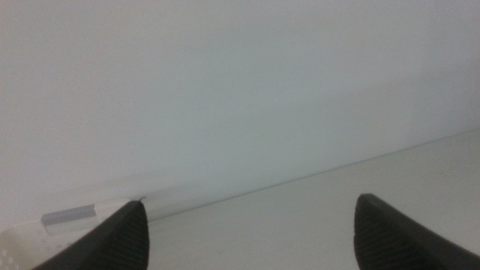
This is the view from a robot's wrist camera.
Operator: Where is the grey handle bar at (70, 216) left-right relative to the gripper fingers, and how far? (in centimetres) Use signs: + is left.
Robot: 24.4
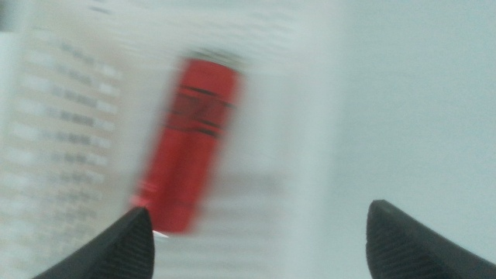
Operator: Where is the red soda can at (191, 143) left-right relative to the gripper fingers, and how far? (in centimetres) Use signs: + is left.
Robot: 4.8
